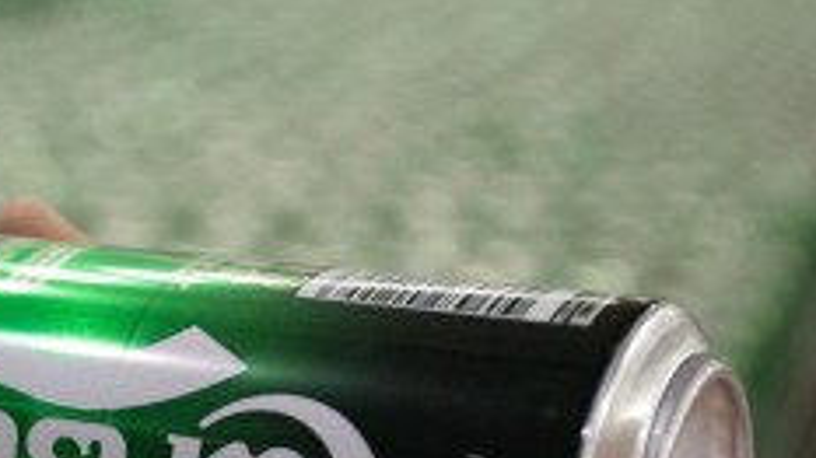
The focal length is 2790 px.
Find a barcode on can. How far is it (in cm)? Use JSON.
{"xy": [457, 298], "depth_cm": 45.6}
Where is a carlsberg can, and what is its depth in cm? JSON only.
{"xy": [204, 449], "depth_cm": 46.0}
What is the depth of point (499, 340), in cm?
44.6
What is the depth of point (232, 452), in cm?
45.6
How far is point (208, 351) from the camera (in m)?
0.468
